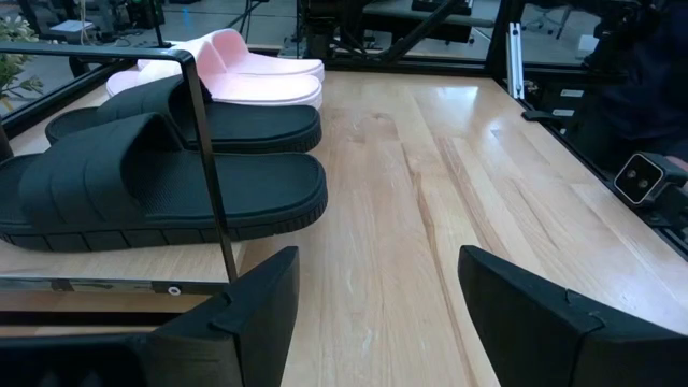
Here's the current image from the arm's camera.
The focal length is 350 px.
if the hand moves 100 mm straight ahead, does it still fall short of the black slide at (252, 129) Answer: Yes
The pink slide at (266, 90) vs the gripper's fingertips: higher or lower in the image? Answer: Higher
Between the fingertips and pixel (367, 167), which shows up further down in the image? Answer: The fingertips
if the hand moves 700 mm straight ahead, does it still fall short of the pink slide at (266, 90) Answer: No
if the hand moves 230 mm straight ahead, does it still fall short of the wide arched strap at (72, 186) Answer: No
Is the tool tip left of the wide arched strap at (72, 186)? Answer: No
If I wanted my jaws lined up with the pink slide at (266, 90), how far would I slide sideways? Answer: Left by 10.4 cm
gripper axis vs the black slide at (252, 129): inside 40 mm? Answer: No
